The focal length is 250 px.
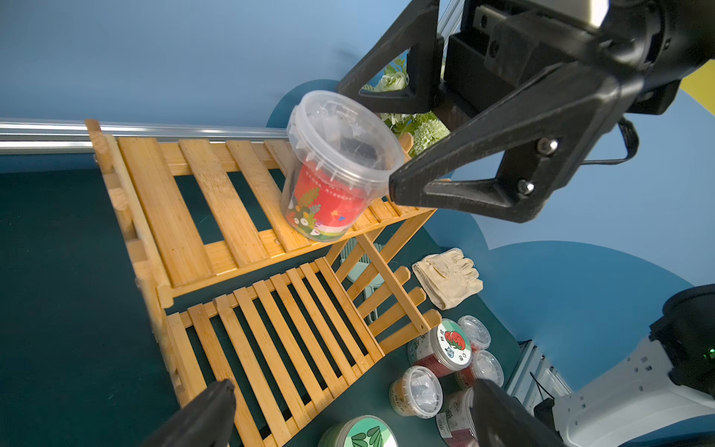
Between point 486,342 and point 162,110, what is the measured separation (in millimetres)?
702

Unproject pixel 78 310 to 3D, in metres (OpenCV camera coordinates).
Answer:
(-0.335, 0.075, 0.304)

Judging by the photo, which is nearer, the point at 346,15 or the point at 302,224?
the point at 302,224

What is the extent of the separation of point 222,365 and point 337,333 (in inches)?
7.09

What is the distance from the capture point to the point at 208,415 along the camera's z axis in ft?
0.245

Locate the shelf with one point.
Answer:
[193,216]

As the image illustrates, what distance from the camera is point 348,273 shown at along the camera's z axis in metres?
0.465

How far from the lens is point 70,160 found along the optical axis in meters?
0.377

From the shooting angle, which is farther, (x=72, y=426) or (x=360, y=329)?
(x=360, y=329)

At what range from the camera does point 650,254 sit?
495 millimetres

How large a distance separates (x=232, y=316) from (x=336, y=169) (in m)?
0.322

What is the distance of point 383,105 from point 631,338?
75.7 cm

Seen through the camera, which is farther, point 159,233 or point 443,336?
point 443,336

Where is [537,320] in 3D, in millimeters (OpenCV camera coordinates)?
(489, 191, 663)

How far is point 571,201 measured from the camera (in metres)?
0.555

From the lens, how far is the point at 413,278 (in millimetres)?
607

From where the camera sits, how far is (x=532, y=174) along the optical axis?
0.106m

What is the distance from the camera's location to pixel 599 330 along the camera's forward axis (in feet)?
1.903
